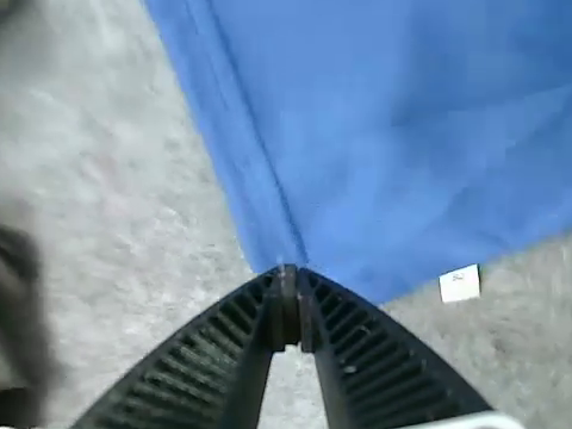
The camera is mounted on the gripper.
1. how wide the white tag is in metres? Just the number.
0.015
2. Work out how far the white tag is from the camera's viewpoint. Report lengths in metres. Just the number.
0.193
